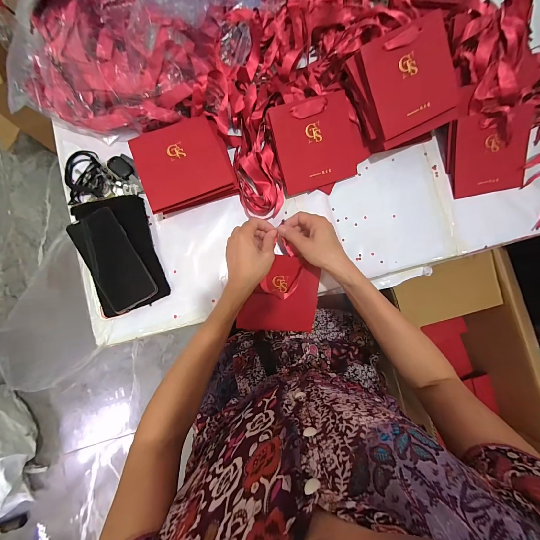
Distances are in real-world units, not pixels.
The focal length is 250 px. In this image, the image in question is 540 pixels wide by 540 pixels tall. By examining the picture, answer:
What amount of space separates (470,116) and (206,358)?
59.8 centimetres

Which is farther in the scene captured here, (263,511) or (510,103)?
(510,103)

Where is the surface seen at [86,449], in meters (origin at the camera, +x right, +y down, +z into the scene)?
(-0.881, 0.862, 1.219)

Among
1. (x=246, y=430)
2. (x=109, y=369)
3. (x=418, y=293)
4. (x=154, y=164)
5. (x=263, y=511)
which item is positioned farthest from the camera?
(x=109, y=369)

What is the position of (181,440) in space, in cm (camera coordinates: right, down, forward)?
(-11.2, 21.6, 32.1)

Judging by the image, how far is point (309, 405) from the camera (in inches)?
11.03

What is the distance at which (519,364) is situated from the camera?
27.67 inches

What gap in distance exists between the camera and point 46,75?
1.347 ft

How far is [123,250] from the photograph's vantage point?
0.425 meters

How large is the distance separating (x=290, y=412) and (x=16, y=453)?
1467 millimetres

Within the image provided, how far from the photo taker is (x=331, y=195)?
1.563ft

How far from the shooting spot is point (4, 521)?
1.123 metres

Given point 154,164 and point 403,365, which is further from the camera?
point 154,164

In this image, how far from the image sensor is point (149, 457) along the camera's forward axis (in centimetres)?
27.9

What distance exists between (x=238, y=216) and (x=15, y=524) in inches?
70.28

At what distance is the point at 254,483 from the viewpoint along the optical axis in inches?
7.89

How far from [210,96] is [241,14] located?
0.137 metres

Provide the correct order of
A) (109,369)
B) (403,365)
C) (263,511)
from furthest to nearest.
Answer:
(109,369) > (403,365) > (263,511)

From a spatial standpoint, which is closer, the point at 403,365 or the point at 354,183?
the point at 403,365

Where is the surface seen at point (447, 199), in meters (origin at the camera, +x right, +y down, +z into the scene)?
(0.338, -0.134, 0.483)

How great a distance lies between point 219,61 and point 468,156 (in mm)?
470

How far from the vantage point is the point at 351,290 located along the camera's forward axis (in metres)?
0.383

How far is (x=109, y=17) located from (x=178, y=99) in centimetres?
15.1
